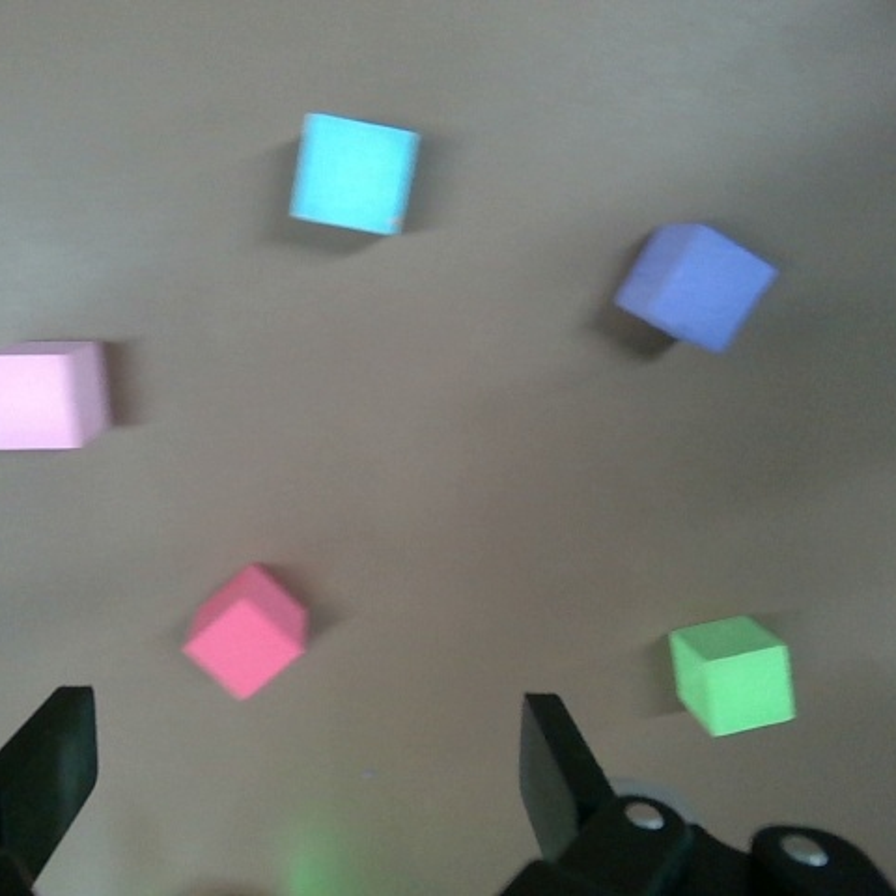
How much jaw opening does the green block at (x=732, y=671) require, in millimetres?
About 85 mm.
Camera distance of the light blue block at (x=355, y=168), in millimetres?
About 423 mm.
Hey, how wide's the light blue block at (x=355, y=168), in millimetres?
About 67 mm.
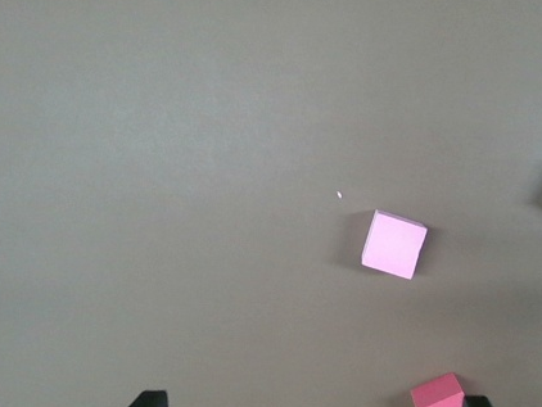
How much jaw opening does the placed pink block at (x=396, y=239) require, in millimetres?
About 62 mm.
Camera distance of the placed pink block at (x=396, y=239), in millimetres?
About 569 mm.
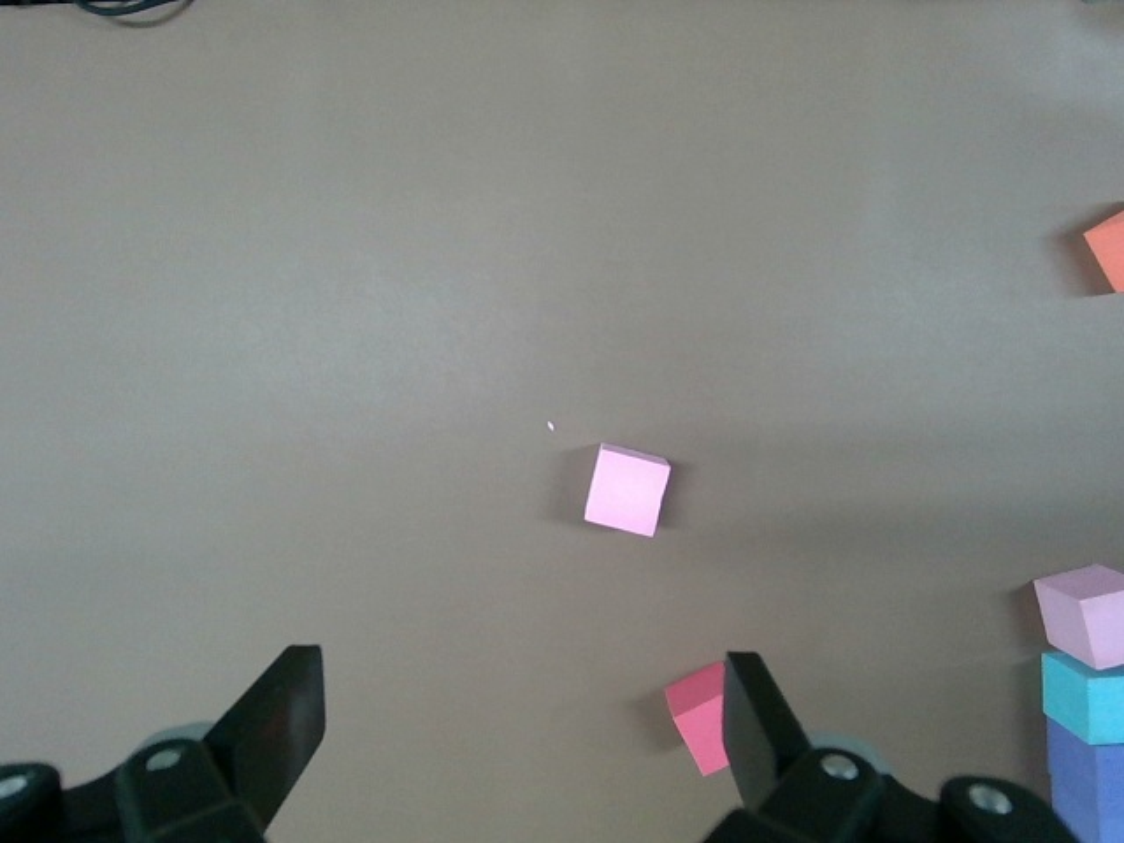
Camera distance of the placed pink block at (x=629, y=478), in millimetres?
About 571 mm.
